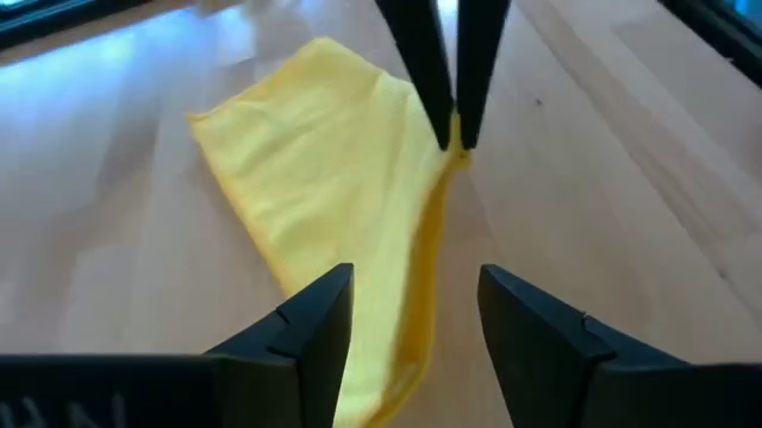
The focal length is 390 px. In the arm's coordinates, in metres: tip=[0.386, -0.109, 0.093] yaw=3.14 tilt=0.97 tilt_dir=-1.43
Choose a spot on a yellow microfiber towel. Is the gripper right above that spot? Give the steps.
Yellow microfiber towel: at (322, 178)
Where the gripper would land: (447, 369)
Gap right in the picture ~ -0.073 m
Gap up in the picture ~ 0.126 m
Picture right, in the arm's axes = (cos(yaw), sin(yaw)) = (cos(3.14), sin(3.14)) = (-1.000, 0.002)
Picture up, in the arm's axes = (-sin(yaw), cos(yaw)) = (-0.002, -1.000)
Move = gap right * picture right + gap up * picture up = -0.073 * (-1.000, 0.002) + 0.126 * (-0.002, -1.000) = (0.073, -0.126) m
New position = tip + move = (0.386, -0.109) + (0.073, -0.126) = (0.459, -0.235) m
Length of the move = sqrt(0.073**2 + (-0.126)**2) = 0.146 m
Lined up (within 0.02 m)? 0.146 >= 0.02, so no
